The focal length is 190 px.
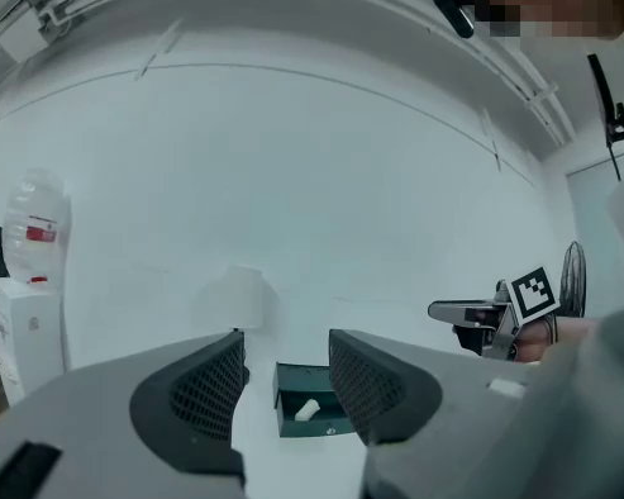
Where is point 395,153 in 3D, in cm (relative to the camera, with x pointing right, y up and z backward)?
(42.7, 46.8, -85.7)

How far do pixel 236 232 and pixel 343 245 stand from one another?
0.423 meters

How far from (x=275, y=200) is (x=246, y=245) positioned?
20.7 cm

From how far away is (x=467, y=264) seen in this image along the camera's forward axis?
0.916 m

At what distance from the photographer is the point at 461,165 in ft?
3.184

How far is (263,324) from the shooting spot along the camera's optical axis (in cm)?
68.0

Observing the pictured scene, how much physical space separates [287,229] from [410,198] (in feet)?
1.988

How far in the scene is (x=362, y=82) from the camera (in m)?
0.865

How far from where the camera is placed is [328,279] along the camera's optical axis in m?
0.743

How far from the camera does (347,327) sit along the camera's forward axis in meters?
0.744

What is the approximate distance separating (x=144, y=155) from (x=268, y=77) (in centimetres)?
73.2

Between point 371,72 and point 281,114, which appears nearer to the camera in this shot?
point 281,114

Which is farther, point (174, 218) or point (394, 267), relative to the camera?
point (394, 267)

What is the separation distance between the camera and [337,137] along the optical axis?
79.6cm

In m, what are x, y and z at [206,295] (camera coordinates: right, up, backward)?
(-0.387, -0.179, -0.643)

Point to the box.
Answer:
(312, 427)

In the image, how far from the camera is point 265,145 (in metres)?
0.723

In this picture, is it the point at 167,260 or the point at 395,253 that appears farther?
the point at 395,253
